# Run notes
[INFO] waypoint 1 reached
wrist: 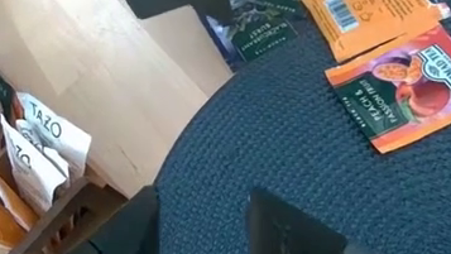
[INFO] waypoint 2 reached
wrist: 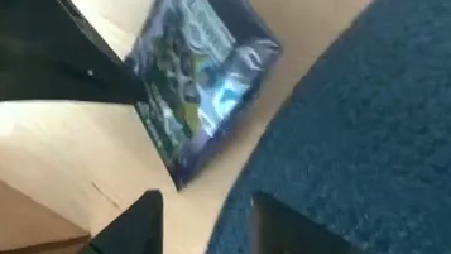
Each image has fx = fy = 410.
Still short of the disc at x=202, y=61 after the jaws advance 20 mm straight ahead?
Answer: yes
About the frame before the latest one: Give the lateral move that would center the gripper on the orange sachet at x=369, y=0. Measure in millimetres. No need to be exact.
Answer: 126 mm to the right
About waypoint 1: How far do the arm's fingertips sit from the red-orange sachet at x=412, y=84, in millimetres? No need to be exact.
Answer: roughly 203 mm
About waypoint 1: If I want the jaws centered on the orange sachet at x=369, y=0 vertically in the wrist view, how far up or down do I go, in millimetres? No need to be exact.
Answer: 47 mm up
